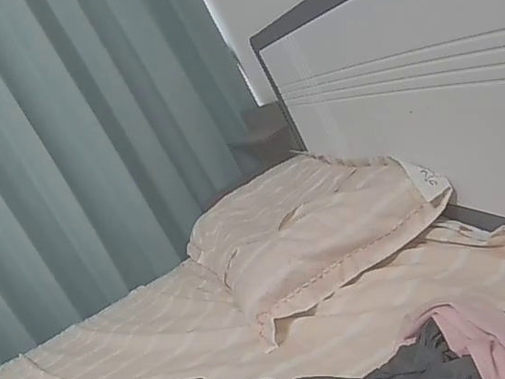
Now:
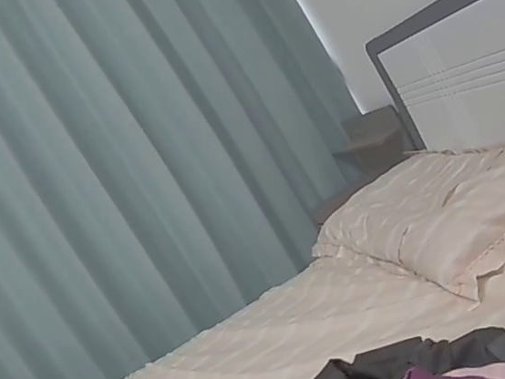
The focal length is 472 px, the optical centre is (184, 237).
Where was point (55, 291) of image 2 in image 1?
out of view
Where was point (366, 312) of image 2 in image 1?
[189, 334]
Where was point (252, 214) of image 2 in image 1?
[138, 206]
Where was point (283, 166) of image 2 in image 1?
[174, 157]
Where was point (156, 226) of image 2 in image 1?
[41, 216]
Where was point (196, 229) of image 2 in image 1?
[81, 219]
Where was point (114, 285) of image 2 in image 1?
[1, 272]
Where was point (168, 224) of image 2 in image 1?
[53, 214]
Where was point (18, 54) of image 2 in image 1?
out of view
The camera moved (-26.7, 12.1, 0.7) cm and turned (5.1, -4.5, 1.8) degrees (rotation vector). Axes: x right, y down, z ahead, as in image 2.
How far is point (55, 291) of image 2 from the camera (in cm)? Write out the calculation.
Match in image 1: out of view, so can't triangulate
Depth by eye ≈ 160.8 cm
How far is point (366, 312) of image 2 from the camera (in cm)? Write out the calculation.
Match in image 1: (189, 334)
Lens distortion: too large to triangulate
Depth by eye ≈ 86.3 cm
